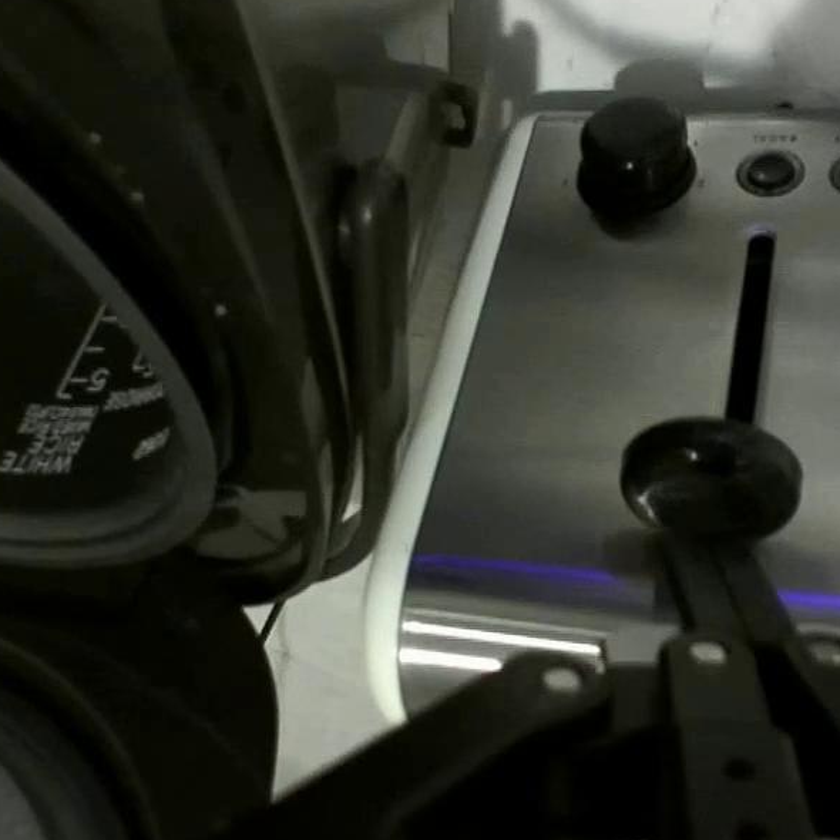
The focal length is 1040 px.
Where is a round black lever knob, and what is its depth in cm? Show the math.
Location: (711, 480)
Opposite edges: (621, 473), (801, 486)
Span in the image = sqrt((801 - 621)^2 + (486 - 473)^2) = 180 px
Actual span: about 3.2 cm
Depth = focal length * actual span / span in the image = 1040 * 3.2 / 180 = 18.5 cm
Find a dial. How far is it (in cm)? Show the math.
Location: (634, 154)
Opposite edges: (620, 98), (645, 218)
Span in the image = sqrt((645 - 620)^2 + (218 - 98)^2) = 123 px
Actual span: about 3.1 cm
Depth = focal length * actual span / span in the image = 1040 * 3.1 / 123 = 26.2 cm
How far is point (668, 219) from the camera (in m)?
0.26
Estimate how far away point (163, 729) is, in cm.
26.9
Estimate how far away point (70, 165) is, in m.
0.14
